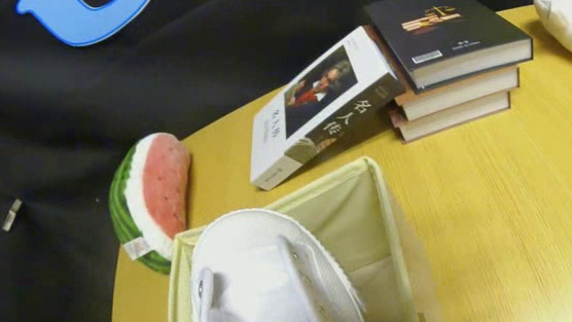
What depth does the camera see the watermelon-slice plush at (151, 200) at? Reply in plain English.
Somewhere near 52.5 centimetres.
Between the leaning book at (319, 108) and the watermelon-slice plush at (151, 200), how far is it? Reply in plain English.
31.5 centimetres
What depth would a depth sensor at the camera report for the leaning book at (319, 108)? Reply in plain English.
It's roughly 44.0 centimetres from the lens.
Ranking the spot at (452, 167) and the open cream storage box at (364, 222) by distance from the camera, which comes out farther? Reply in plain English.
The spot at (452, 167) is further away.
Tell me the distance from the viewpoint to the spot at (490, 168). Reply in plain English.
35.5 centimetres.
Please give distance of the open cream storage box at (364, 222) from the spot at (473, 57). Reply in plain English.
I'd say 25.9 centimetres.
